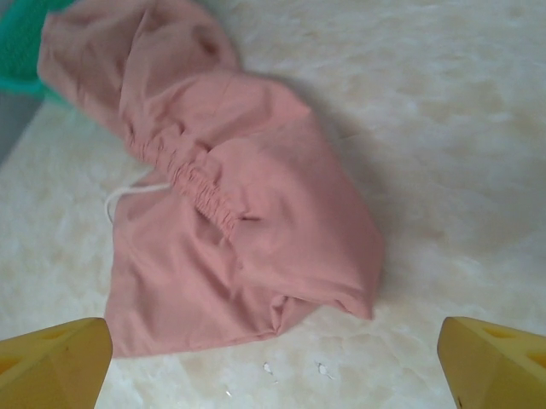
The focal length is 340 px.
- Can you tell if the point at column 235, row 89 is more than 60 centimetres away from the camera? Answer yes or no.
- No
- I'm trying to tell which is farther from the camera, the point at column 167, row 313 or the point at column 517, row 325. Reply in plain English.
- The point at column 167, row 313, by depth.
- Depth-wise, which is further back, the point at column 421, row 95 or the point at column 49, row 92? Reply in plain English.
- The point at column 49, row 92 is farther.
